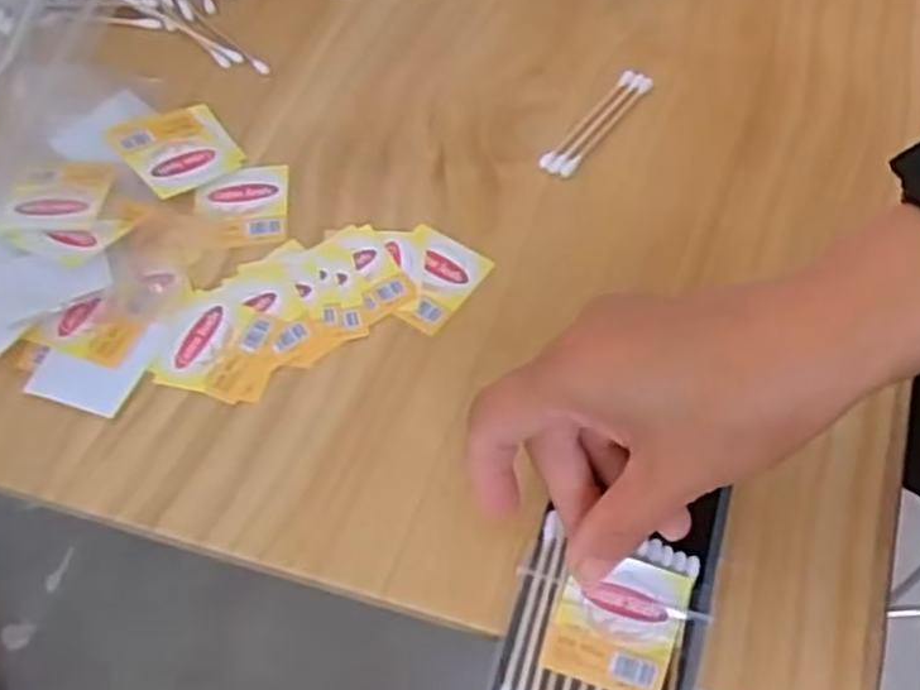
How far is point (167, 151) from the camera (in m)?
0.41
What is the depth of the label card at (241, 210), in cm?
40.5
